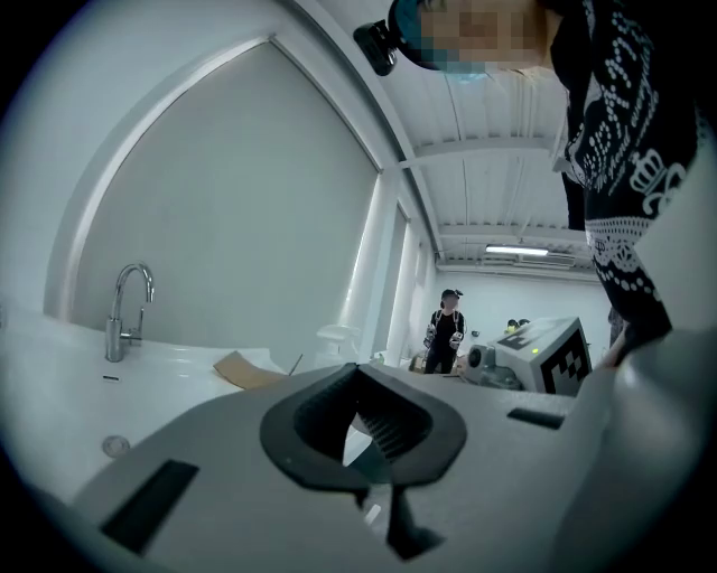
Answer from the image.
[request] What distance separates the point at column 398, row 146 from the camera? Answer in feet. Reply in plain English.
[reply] Around 5.3 ft.
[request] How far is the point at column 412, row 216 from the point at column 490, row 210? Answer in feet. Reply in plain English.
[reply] 4.6 ft
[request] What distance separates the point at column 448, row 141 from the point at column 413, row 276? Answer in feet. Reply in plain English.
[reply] 6.3 ft or so.
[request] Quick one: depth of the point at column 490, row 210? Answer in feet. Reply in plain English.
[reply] The depth is 7.6 ft.
